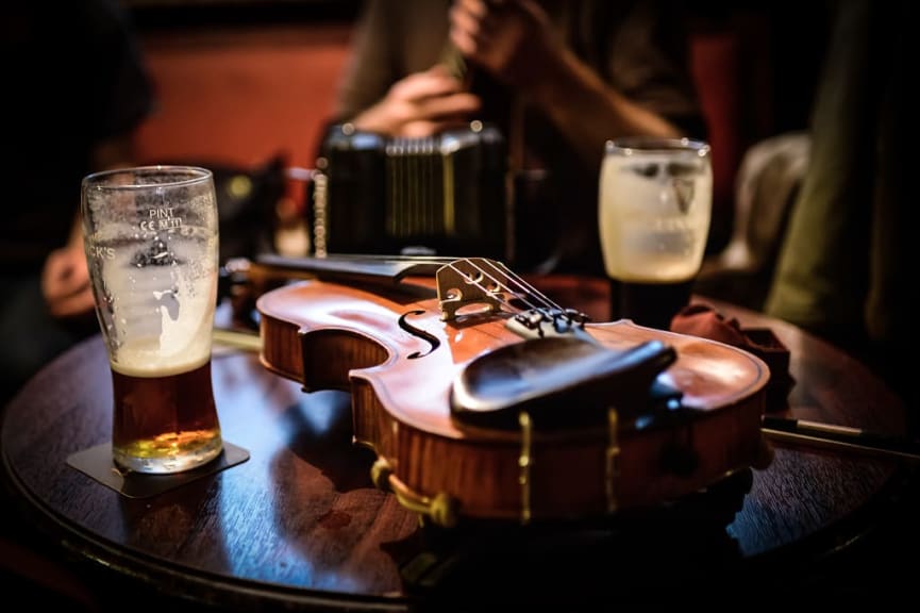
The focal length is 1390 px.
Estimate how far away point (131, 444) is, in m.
0.752
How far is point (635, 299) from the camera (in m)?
0.932
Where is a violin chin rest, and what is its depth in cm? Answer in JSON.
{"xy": [562, 383], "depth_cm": 61.5}
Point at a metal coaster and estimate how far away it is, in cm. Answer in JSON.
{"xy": [144, 481], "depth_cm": 74.5}
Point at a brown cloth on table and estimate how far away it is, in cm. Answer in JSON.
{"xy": [742, 340], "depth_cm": 81.6}
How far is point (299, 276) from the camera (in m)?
0.942
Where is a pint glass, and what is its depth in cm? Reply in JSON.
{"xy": [155, 311], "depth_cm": 73.6}
